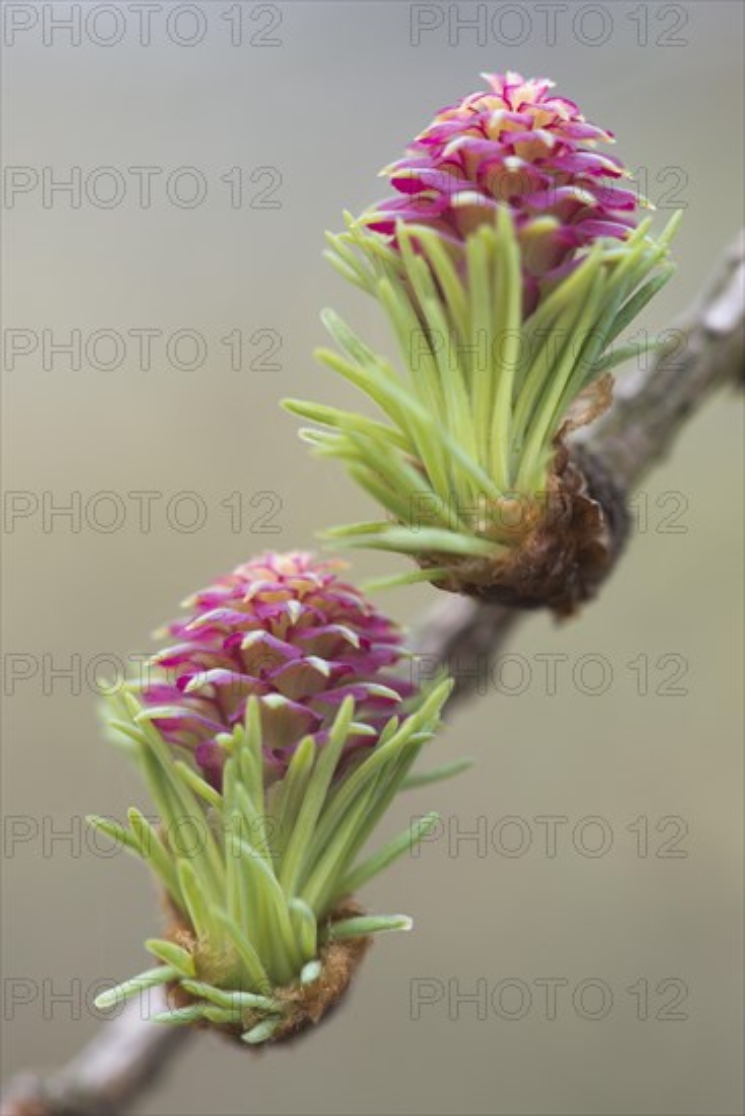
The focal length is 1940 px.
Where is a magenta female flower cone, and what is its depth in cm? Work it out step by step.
Pixel: (492, 347)
Opposite edges: (471, 591), (516, 76)
Apparent size = √((516 - 471)² + (591 - 76)²) = 517 px
True size ≈ 2.3 cm
Distance from the camera = focal length × true size / apparent size = 1940 × 2.3 / 517 = 8.6 cm
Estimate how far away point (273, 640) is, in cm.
8.7
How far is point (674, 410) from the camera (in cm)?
11.6
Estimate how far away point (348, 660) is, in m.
0.090
